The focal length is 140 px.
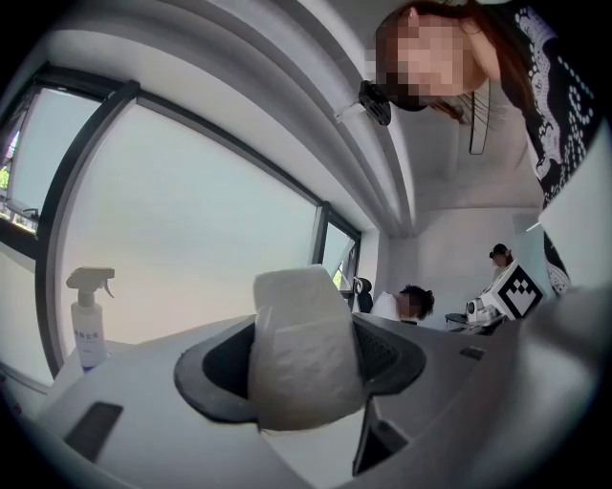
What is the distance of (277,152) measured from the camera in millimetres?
824

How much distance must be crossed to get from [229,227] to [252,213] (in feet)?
0.595

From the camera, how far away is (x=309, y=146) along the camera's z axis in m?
0.774

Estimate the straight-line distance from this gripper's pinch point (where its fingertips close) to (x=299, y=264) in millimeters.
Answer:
1088

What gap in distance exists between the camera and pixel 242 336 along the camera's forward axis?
0.263 feet

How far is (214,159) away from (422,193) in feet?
10.493

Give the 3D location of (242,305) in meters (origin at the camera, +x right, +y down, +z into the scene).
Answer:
(-0.376, 0.376, 0.812)

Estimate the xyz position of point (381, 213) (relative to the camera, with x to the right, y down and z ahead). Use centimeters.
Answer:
(103.0, -41.3, 176.2)

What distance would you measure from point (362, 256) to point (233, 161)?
5.837 feet

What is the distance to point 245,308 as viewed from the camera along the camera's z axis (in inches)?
32.46

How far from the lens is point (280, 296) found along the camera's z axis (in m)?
0.098

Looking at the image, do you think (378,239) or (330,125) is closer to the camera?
(330,125)

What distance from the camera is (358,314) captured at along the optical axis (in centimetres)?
9.6

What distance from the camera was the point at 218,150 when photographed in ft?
2.314

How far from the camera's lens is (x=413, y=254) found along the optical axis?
212.4cm

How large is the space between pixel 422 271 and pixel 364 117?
2.377m

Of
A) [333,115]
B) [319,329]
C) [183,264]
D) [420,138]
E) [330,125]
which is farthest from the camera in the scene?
[420,138]

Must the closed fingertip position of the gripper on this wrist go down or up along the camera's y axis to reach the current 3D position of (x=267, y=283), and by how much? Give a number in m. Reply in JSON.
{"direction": "up", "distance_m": 0.025}

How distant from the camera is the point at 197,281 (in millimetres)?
634

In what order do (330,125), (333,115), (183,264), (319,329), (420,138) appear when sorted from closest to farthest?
(319,329), (183,264), (333,115), (330,125), (420,138)

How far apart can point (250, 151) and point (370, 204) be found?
1.393m

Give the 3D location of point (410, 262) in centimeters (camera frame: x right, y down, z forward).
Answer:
(182.9, 30.5, 212.5)

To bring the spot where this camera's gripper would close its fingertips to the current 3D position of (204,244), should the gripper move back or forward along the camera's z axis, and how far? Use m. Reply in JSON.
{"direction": "forward", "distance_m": 0.560}

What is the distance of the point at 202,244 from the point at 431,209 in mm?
3204

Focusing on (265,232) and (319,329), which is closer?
(319,329)

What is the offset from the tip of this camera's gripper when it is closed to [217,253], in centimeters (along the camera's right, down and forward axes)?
(-47.8, -0.3, 61.1)
